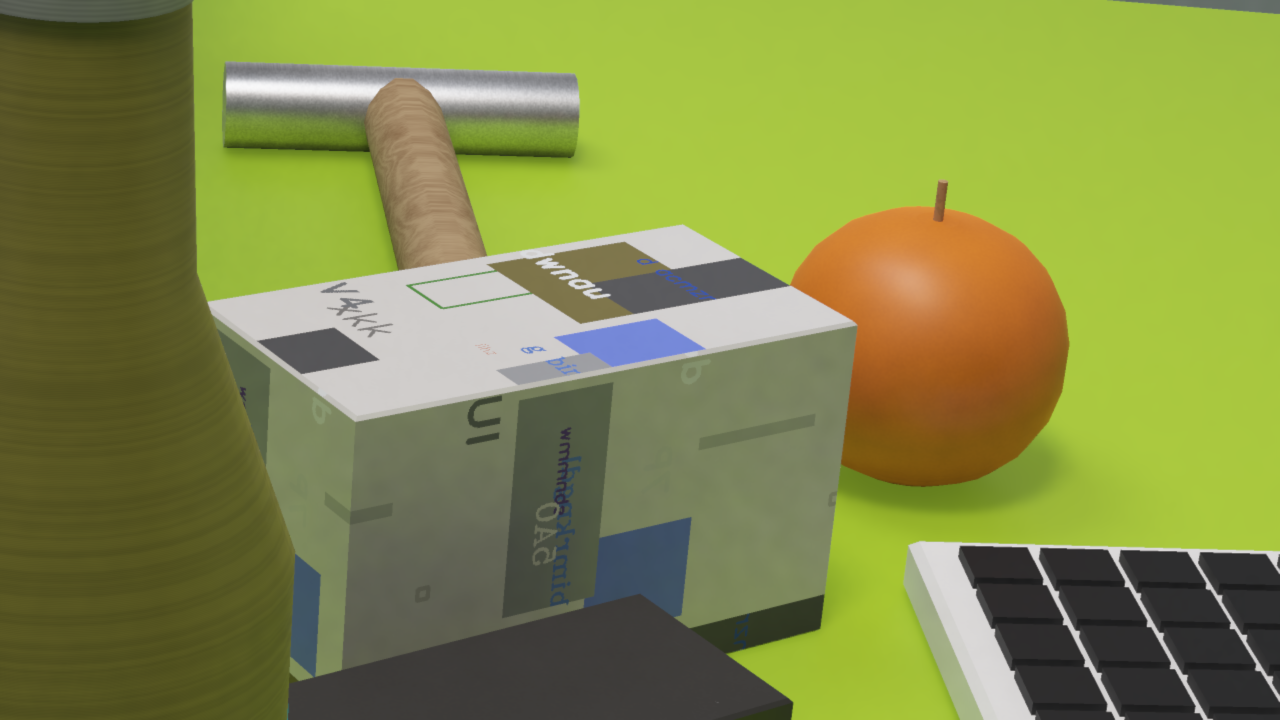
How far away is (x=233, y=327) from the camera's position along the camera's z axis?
637 mm

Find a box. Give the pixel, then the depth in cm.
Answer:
(547, 443), 63.0 cm

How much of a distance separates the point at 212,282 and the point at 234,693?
48.1 cm

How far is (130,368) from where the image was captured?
0.38 m

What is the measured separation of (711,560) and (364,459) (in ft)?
0.32

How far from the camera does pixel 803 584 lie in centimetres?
69.0

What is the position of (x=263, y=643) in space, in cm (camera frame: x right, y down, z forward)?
(-4.8, 3.6, 39.3)

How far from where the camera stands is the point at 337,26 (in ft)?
3.59

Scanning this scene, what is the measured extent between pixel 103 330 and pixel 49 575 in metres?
0.03

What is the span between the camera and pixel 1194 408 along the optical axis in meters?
0.84

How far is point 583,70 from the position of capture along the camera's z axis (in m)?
1.07

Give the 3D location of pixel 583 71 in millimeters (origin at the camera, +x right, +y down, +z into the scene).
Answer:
(-20, -100, 1071)

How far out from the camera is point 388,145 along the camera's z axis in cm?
91.6

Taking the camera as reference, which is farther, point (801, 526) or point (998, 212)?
point (998, 212)

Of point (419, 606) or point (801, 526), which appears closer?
point (419, 606)

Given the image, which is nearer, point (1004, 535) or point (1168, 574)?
point (1168, 574)

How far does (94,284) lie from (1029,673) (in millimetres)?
327

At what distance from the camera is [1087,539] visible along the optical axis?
0.76m
